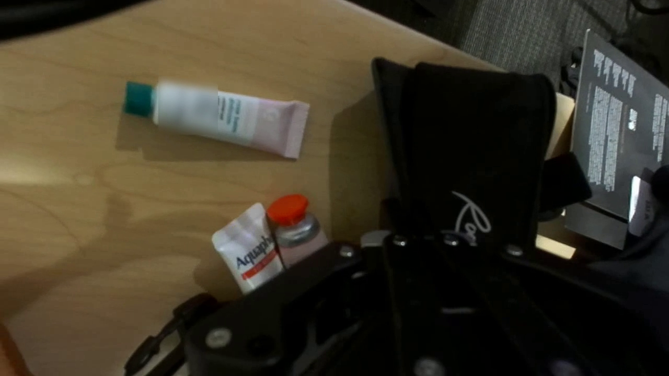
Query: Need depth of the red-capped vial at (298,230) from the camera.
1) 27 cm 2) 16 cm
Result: 2) 16 cm
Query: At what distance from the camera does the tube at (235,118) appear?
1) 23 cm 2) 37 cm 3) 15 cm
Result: 3) 15 cm
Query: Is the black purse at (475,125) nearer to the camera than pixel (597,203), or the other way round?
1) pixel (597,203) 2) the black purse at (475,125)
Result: 2) the black purse at (475,125)
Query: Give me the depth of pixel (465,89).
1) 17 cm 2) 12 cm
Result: 1) 17 cm
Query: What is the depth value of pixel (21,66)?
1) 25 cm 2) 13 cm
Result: 2) 13 cm
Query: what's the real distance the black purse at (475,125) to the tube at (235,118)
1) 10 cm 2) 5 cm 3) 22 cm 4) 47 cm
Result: 1) 10 cm
